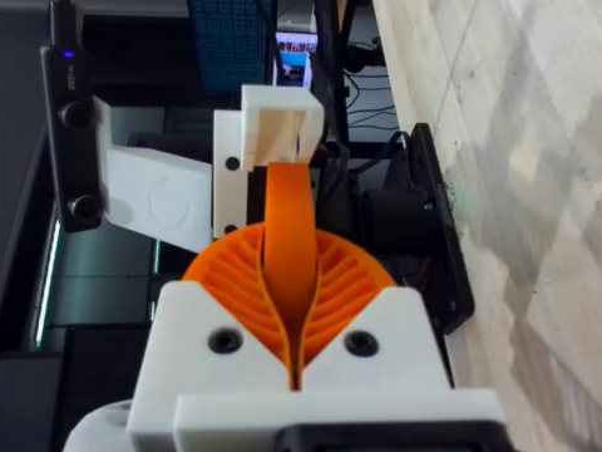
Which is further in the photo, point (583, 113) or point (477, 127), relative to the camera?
point (477, 127)

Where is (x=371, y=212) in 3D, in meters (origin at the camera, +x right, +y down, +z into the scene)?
(0.062, -0.012, 0.406)

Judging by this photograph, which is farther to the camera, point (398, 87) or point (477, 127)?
point (398, 87)

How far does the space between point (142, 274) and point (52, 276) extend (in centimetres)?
66.6

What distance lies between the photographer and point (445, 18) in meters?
0.421

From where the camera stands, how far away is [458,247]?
0.389 meters

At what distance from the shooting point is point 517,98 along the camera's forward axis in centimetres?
30.8

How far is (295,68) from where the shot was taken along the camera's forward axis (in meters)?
1.792

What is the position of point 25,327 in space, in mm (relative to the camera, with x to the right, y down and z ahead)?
(-1627, 598, 2648)

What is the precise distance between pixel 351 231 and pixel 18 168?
3.030 metres

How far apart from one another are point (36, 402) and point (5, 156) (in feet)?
5.129

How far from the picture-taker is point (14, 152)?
2.843 meters

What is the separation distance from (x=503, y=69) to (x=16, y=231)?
2930 millimetres

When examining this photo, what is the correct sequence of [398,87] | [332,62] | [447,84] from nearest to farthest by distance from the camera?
[447,84]
[398,87]
[332,62]

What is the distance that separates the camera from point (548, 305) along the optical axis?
276 millimetres

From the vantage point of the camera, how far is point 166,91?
340.3 centimetres

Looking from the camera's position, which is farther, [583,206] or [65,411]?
[65,411]

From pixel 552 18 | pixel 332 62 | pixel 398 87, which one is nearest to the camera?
pixel 552 18

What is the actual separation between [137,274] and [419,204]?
3372 mm

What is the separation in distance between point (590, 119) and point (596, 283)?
0.084m

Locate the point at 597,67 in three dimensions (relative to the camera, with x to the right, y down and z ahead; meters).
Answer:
(0.150, -0.081, 0.237)

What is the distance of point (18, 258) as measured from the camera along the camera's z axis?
2604mm

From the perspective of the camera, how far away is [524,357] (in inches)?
11.82
